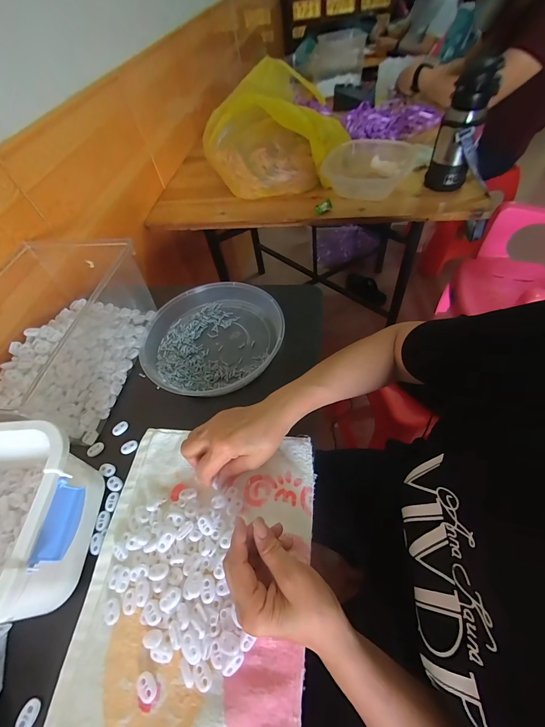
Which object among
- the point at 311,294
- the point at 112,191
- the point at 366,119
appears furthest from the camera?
the point at 311,294

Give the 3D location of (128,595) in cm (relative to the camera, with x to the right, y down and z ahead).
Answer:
(-15.3, 24.8, 32.7)

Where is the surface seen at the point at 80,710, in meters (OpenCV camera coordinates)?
(-0.179, 0.324, 0.286)

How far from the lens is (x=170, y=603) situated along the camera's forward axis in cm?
30.8

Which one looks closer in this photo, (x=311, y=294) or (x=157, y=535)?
(x=157, y=535)

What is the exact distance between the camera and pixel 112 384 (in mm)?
487

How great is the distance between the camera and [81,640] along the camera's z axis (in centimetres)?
31.9

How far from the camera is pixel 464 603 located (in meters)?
0.243

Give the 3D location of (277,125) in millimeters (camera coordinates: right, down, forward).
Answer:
(12, -587, 751)

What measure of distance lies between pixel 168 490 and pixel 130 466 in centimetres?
7.6

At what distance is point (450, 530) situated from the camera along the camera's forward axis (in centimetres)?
27.0

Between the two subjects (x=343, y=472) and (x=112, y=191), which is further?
(x=112, y=191)

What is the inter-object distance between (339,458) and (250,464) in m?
0.355

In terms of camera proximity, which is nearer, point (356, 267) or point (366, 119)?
point (366, 119)

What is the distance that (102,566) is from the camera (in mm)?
349

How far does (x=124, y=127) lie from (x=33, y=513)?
90.5cm

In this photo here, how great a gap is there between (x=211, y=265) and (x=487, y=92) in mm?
980

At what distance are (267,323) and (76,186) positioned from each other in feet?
2.223

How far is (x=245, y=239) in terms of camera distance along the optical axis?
62.76 inches

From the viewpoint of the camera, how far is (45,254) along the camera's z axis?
556 mm

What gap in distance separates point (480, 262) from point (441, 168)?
654 millimetres

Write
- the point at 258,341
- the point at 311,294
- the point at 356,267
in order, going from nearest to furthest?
the point at 258,341
the point at 311,294
the point at 356,267

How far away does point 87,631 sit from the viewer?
323mm
